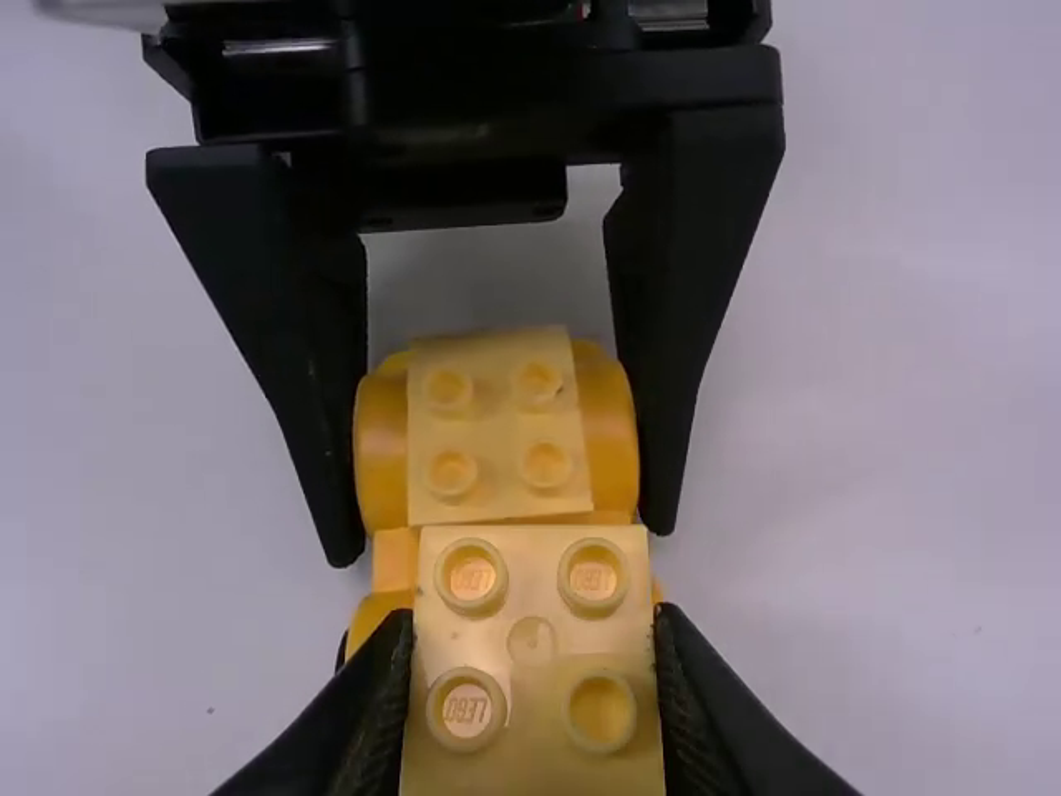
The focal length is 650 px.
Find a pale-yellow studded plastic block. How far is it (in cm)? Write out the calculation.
Location: (532, 692)
Edge pixels: (413, 660), (652, 660)
Size in the image = 652 − 413 = 239 px
Actual size ≈ 3.2 cm
Depth = focal length × actual size / size in the image = 650 × 3.2 / 239 = 8.7 cm
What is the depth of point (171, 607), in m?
0.14
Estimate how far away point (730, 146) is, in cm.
10.1
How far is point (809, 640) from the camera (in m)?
0.14
